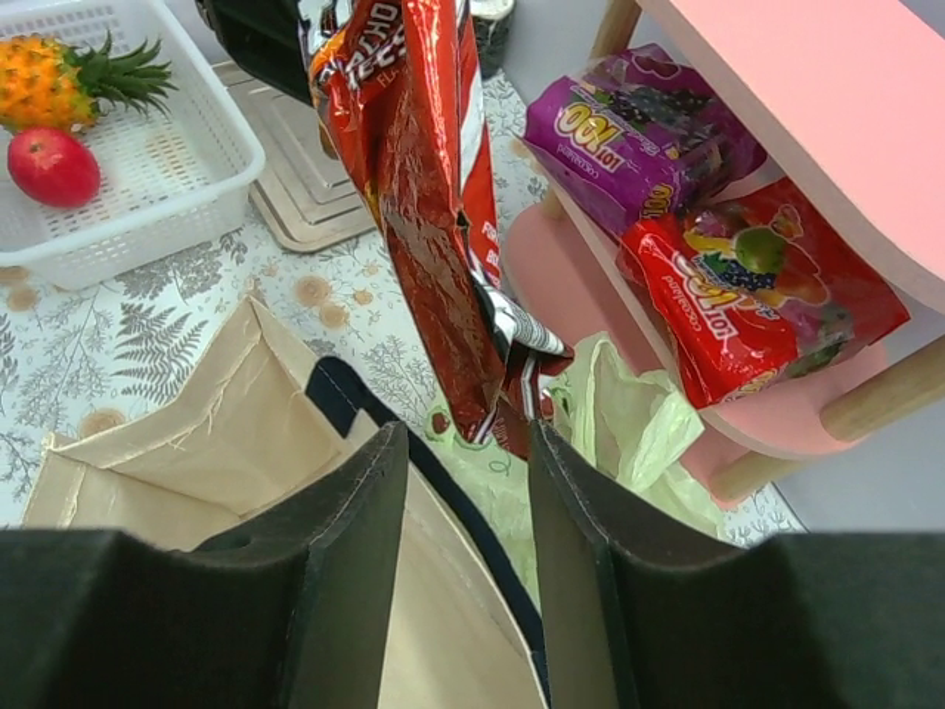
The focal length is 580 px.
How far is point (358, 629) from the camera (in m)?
0.084
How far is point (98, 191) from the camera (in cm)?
62.8
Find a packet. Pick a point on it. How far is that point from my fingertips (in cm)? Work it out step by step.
Where the fingertips would meet: pixel (467, 435), depth ≈ 14.9 cm
Packet: pixel (765, 299), depth ≈ 37.3 cm
Ahead = object depth - fingertip depth = 37.3 - 14.9 = 22.4 cm
Right of the fingertips ≈ 19.0 cm
Down from the fingertips ≈ -5.9 cm
Distance = √(ahead² + right² + down²) = √(22.4² + 19.0² + (-5.9)²) = 30.0 cm
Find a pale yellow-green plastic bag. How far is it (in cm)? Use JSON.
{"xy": [631, 424], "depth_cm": 40.7}
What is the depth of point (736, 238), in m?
0.401
